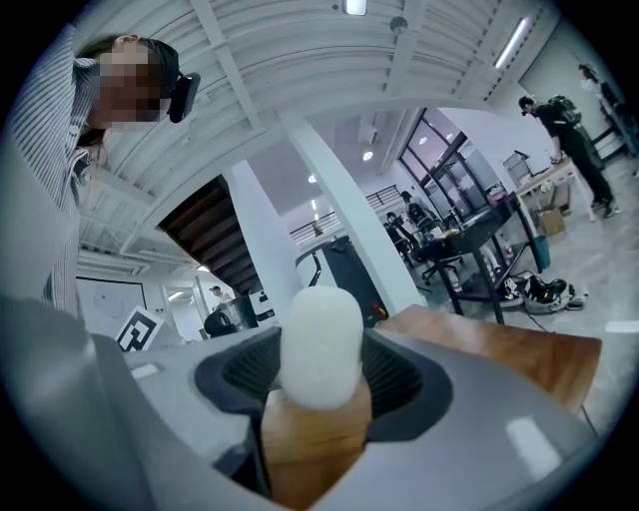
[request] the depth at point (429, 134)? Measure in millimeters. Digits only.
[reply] 3982
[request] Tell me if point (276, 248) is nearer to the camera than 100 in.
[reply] Yes.
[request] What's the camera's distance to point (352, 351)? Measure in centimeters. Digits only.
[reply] 9
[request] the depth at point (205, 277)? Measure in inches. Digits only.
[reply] 125
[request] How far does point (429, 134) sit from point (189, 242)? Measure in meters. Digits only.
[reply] 7.88
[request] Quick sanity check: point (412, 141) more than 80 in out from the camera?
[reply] Yes.
